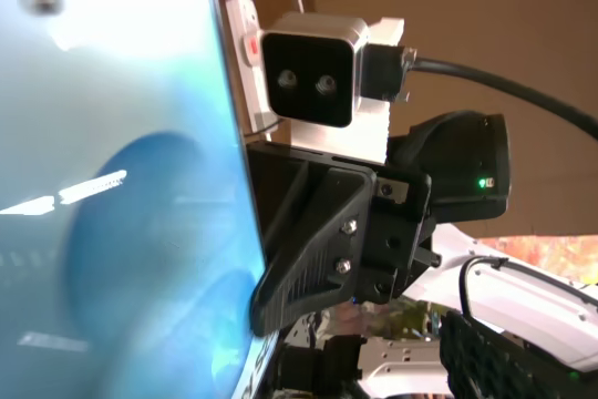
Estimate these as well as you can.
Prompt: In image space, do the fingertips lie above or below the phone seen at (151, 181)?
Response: Below.

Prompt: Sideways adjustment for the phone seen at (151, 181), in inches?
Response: Left by 1.1 in.

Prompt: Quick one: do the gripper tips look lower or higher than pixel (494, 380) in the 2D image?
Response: Higher.

